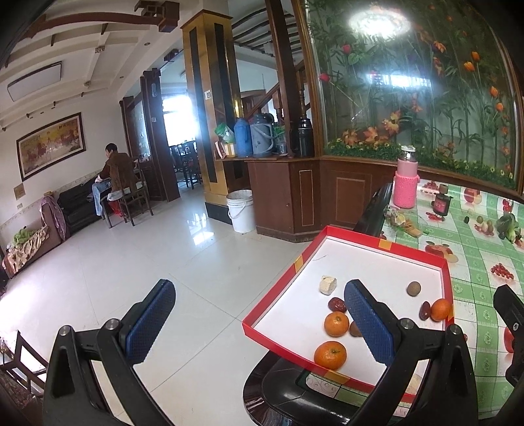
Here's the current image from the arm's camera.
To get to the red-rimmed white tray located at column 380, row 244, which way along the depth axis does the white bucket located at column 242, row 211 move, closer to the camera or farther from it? closer
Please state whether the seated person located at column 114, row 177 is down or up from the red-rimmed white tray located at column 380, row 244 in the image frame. up
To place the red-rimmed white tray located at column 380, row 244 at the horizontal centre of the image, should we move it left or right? left
